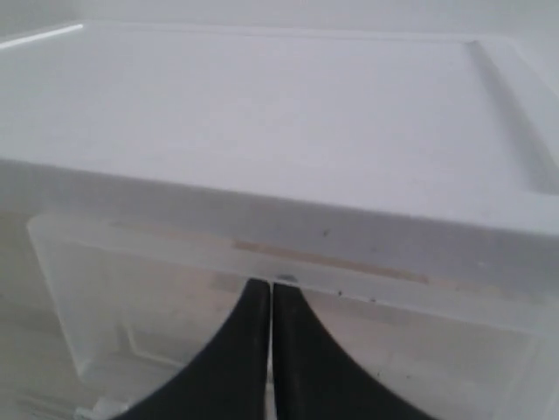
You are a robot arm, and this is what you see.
**Along the viewing direction, how far away is the point at (95,43)? Tell me briefly.**
Its depth is about 29.8 cm.

**The point at (75,24) or the point at (324,200): which one is nearer the camera? Tell me briefly.**
The point at (324,200) is in front.

**How far does the point at (34,167) lie from the point of view of this shot? Tell me briefly.**
It's 14.0 cm away.

**Which sits further from the lens, the point at (422,238) or the point at (199,392)? Tell me briefly.**
The more distant is the point at (422,238).

**How much distance separates the camera from the point at (529,246)? Tell me briefly.**
10.2 cm from the camera.

